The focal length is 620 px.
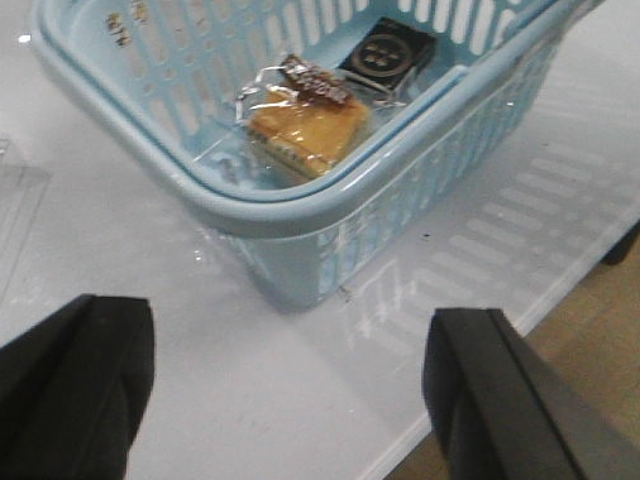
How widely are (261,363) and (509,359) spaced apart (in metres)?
0.34

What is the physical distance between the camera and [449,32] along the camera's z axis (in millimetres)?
509

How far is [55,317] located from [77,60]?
0.807 feet

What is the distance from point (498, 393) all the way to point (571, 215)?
0.41m

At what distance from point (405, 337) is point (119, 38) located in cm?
27.0

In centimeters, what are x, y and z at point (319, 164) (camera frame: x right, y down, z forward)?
(0.0, -5.3, 43.4)

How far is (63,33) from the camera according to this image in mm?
329

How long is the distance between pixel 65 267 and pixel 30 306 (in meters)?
0.04

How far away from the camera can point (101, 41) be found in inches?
14.66

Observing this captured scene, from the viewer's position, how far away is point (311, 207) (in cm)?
26.0

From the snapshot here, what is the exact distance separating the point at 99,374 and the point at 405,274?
368 millimetres

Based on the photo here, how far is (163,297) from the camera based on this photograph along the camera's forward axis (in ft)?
1.47

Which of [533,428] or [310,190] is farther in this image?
[310,190]

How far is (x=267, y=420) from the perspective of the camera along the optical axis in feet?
1.33

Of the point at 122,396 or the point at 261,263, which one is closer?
the point at 122,396

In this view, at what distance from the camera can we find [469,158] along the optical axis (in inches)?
17.38

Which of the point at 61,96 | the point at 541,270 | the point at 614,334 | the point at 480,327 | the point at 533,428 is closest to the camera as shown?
the point at 533,428

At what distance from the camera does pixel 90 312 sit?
0.349 feet

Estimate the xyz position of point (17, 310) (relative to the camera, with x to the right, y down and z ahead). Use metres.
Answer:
(-0.221, 0.051, 0.452)

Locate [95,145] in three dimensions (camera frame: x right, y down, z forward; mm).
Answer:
(-192, -80, 520)

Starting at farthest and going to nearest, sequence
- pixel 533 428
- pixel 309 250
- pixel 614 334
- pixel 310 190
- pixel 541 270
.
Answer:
pixel 614 334, pixel 541 270, pixel 309 250, pixel 310 190, pixel 533 428

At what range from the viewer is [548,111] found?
0.51 m
